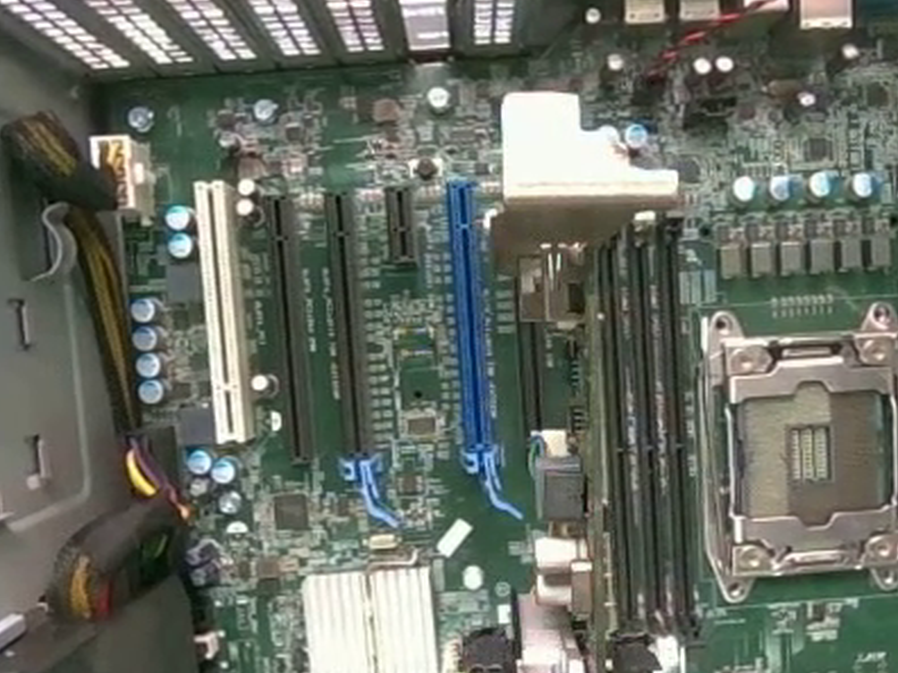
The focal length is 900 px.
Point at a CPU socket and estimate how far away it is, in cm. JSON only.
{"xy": [808, 440], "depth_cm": 31.1}
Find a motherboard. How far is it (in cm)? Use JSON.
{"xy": [697, 415], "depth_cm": 31.0}
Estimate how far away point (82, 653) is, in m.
0.216
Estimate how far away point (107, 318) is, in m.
0.289
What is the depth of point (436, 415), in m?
0.308
